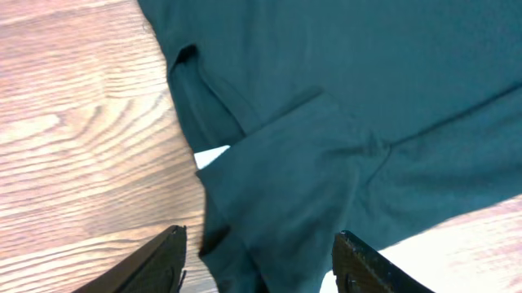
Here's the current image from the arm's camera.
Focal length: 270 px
**Question:** With the gripper camera fixed, should the dark fabric at 356,93 be shifted right or left to centre it horizontally? Answer in JSON.
**Answer:** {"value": "left"}

**Question:** Robot gripper question: is the white tag at 205,157 more than 300 millimeters from the fingertips in a straight line? Answer in JSON.
**Answer:** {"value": false}

**Question:** Would a 110 millimeters advance along the gripper axis leave the fingertips short of the level of the dark fabric at 356,93? Answer in JSON.
**Answer:** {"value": true}

